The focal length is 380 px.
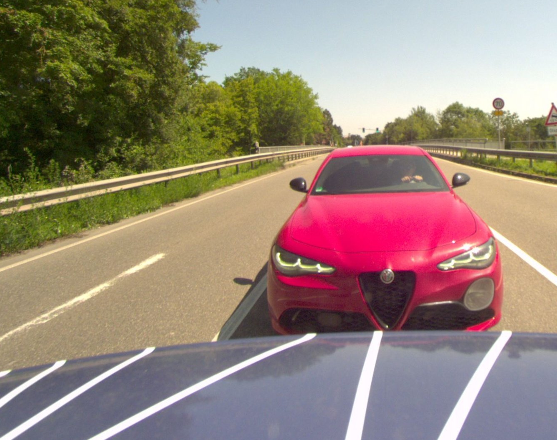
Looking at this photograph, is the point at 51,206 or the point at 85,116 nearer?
the point at 51,206

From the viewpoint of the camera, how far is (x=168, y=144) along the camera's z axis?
16.7 metres

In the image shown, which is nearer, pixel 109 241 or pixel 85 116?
pixel 109 241

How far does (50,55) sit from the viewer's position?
8.60 m

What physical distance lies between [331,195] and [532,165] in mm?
12538

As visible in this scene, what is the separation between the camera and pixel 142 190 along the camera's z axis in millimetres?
10097

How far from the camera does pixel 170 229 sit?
8.55 metres

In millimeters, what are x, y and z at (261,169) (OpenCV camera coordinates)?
(-683, -2503, 19409)

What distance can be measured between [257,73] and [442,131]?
39448 mm

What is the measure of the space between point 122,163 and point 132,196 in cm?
616

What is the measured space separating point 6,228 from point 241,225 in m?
3.40

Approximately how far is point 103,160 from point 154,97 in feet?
12.3

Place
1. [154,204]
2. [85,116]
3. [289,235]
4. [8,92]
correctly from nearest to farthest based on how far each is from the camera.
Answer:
[289,235] < [154,204] < [8,92] < [85,116]

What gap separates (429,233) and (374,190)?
9.19 ft

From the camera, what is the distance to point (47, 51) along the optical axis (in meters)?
8.72

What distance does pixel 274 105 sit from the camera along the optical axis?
213ft

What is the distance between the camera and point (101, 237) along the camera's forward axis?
27.5 feet

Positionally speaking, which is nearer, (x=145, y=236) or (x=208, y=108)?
(x=145, y=236)

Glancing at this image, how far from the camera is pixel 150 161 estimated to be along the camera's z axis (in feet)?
50.5

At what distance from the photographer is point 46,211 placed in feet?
25.9

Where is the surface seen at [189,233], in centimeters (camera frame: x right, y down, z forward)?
(-153, 18, 803)

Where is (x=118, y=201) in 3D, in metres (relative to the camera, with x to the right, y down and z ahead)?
(-3.35, -0.51, 9.76)

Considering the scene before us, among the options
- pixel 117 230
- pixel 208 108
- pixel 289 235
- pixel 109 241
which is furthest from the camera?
pixel 208 108
